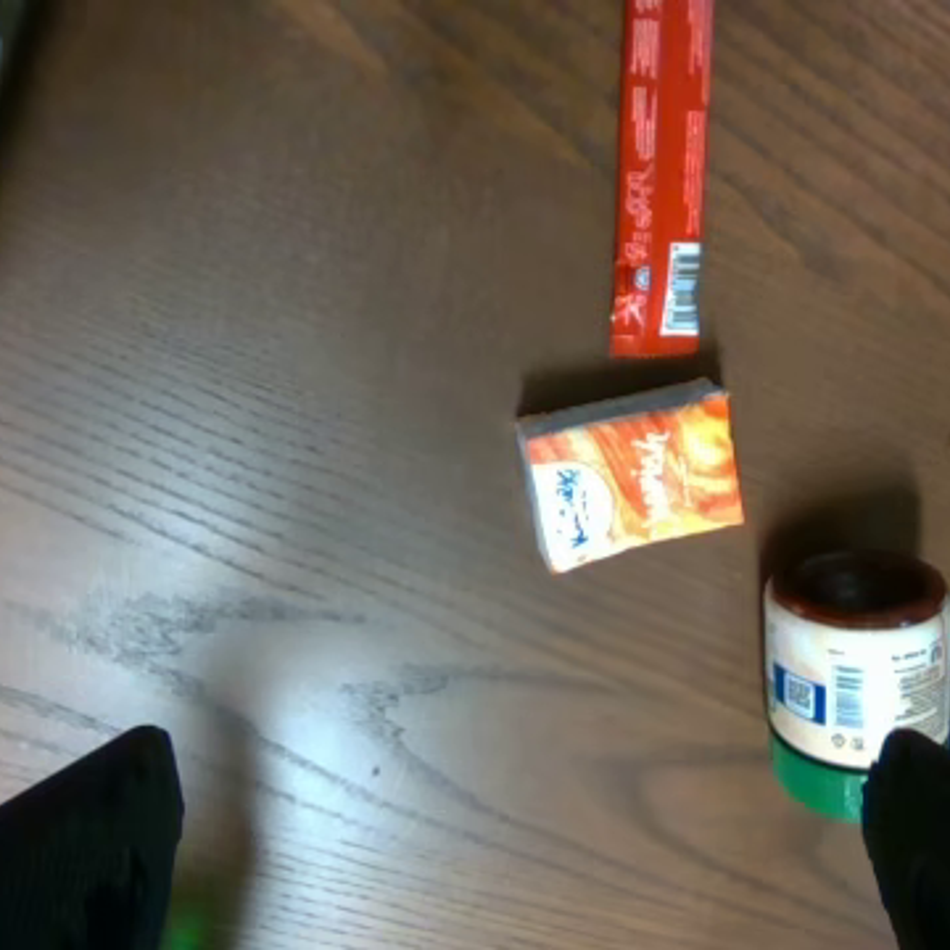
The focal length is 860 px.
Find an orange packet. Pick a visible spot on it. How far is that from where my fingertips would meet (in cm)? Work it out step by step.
Where the fingertips would meet: pixel (507, 779), depth ≈ 9.5 cm
Orange packet: pixel (629, 460), depth ≈ 29.3 cm
Ahead = object depth - fingertip depth = 29.3 - 9.5 = 19.8 cm
Right of the fingertips ≈ 4.0 cm
Down from the fingertips ≈ -3.9 cm
Total distance = √(ahead² + right² + down²) = √(19.8² + 4.0² + (-3.9)²) = 20.6 cm
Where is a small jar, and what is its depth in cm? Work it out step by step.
Pixel: (858, 608)
Edges: (860, 552), (860, 819)
Size in the image = 819 - 552 = 267 px
Physical size ≈ 9.9 cm
Depth = focal length · physical size / size in the image = 860 · 9.9 / 267 = 31.9 cm
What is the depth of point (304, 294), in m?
0.291
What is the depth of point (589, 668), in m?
0.350
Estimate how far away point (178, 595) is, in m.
0.313
